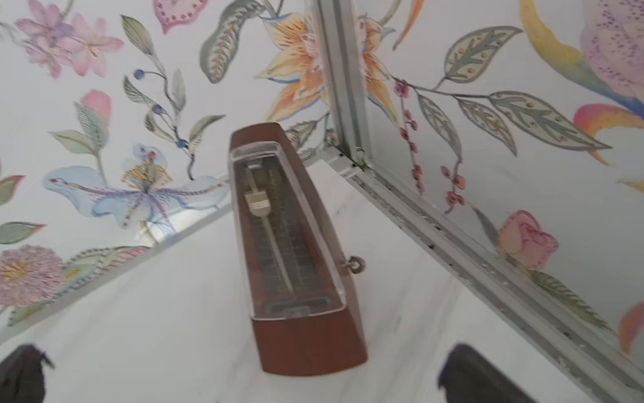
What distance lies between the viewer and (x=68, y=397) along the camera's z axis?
0.388 m

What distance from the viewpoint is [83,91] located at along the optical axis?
40.0cm

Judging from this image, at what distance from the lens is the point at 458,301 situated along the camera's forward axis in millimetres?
405

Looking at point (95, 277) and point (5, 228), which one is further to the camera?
point (95, 277)

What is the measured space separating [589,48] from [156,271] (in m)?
0.450

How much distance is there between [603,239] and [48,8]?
517mm

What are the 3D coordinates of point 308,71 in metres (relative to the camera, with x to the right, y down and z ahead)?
(-0.020, -0.164, 0.534)

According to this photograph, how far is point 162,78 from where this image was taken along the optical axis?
0.440 meters

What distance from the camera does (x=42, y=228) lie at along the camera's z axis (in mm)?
454

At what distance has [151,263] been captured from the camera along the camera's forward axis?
1.611ft

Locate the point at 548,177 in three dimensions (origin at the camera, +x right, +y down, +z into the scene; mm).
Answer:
(177, -23, 375)

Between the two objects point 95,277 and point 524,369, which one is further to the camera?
point 95,277

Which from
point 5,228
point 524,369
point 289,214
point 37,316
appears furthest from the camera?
point 37,316

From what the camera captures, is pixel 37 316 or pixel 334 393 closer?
pixel 334 393

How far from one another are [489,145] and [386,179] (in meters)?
0.193

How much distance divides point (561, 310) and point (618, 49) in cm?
23.9

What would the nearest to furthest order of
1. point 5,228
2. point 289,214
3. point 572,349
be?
point 289,214, point 572,349, point 5,228

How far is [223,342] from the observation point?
40.6 centimetres

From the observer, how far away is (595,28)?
28.1 centimetres

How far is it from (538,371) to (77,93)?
47.9 cm

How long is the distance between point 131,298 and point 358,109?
1.198 feet

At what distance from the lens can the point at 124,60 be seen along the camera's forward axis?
40.5 cm

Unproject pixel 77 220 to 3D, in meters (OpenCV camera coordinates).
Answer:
(-0.309, 0.024, 0.473)
